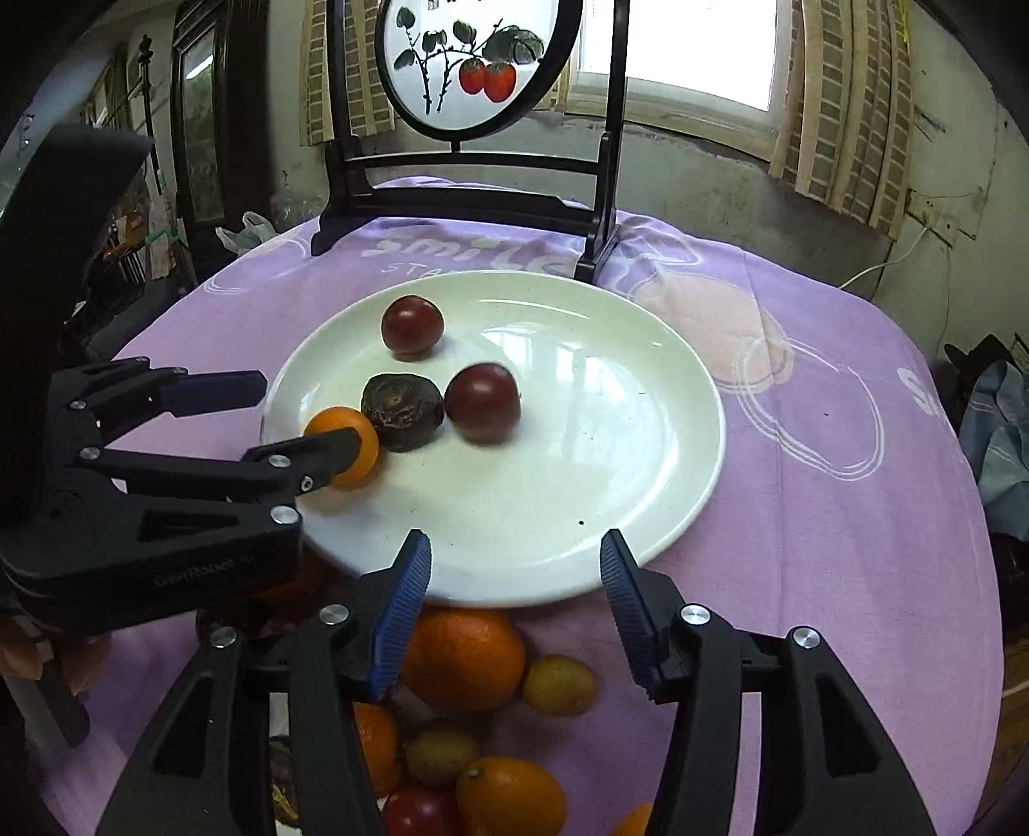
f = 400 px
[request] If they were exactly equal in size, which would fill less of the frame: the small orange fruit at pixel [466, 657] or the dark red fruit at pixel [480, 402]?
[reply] the dark red fruit
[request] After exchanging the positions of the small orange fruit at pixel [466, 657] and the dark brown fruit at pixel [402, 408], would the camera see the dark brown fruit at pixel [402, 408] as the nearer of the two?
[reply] yes
